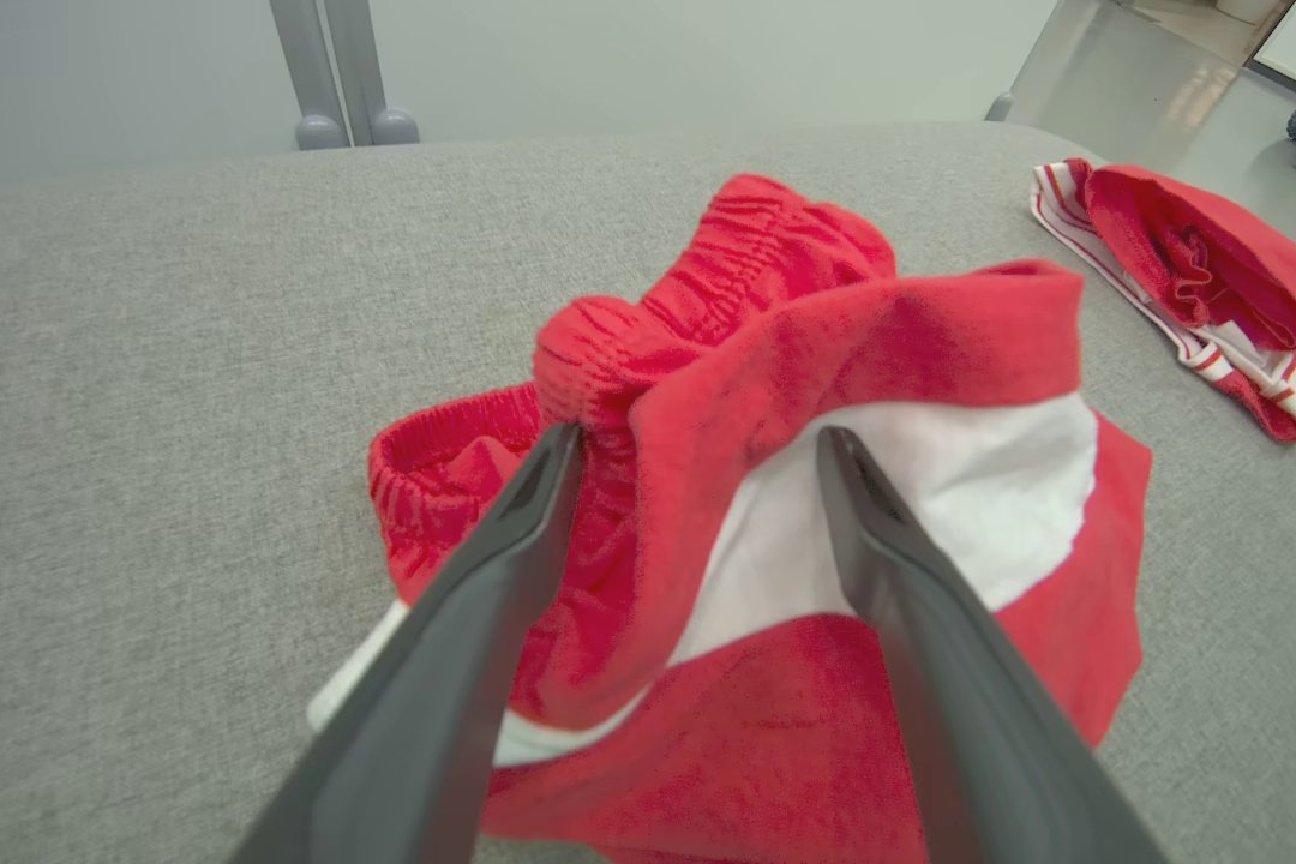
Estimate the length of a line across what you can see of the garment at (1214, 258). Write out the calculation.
Real span ≈ 7.5 cm
Opposite edges: (1159, 328), (1250, 214)
Span in the image = sqrt((1250 - 1159)^2 + (328 - 214)^2) = 146 px
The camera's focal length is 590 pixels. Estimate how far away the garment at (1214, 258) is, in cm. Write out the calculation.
Distance from the camera = focal length * real span / span in the image = 590 * 7.5 / 146 = 30.3 cm
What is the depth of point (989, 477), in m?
0.101
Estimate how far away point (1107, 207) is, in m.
0.324
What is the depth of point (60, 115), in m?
0.444
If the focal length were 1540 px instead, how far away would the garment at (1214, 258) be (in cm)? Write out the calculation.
Distance from the camera = focal length * real span / span in the image = 1540 * 7.5 / 146 = 79.1 cm
